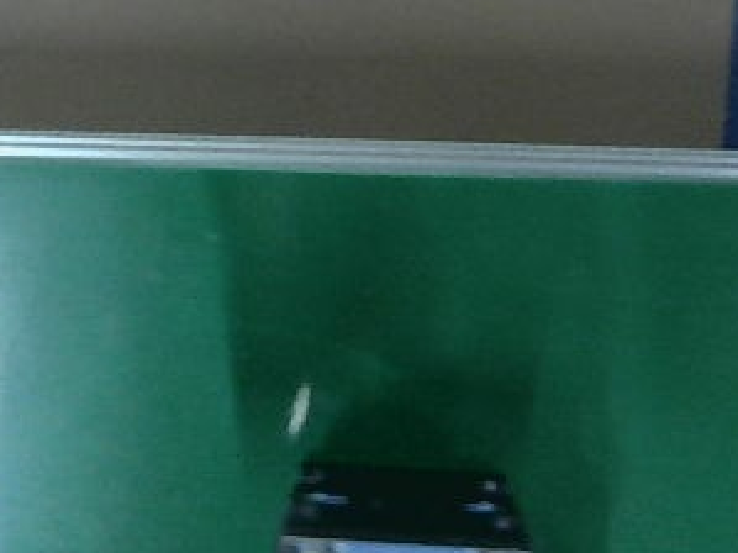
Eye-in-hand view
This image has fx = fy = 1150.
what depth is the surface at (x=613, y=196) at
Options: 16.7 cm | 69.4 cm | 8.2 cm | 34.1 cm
16.7 cm
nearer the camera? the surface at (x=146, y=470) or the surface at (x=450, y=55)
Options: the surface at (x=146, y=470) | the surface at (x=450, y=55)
the surface at (x=146, y=470)
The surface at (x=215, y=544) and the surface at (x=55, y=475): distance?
2.6 cm
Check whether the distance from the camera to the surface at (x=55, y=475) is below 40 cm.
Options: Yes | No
Yes
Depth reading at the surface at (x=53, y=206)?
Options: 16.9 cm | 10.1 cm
16.9 cm
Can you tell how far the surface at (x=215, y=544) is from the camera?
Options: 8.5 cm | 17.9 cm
17.9 cm
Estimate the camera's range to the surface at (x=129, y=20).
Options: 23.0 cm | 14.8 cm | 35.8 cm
23.0 cm
